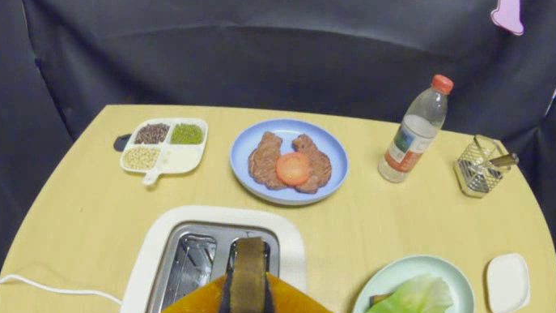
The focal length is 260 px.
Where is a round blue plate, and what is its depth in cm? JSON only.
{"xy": [285, 126], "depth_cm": 51.9}
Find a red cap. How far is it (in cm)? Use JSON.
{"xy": [443, 84], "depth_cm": 28.8}
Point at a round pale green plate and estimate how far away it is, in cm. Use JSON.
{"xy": [411, 267], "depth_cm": 29.4}
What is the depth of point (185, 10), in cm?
49.5
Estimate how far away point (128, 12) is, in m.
0.474
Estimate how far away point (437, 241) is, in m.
0.342
